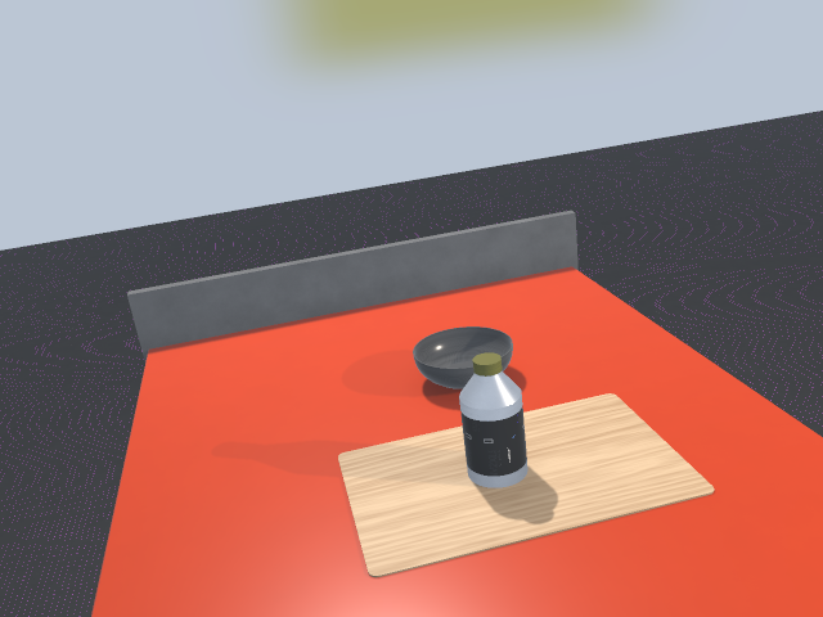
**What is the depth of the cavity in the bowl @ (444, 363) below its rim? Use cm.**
4.3

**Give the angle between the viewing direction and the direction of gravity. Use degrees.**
69

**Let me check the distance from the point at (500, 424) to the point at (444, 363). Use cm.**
32.1

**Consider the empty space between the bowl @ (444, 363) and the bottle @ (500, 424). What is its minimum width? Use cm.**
13.8

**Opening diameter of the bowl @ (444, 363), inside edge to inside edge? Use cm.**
13.5

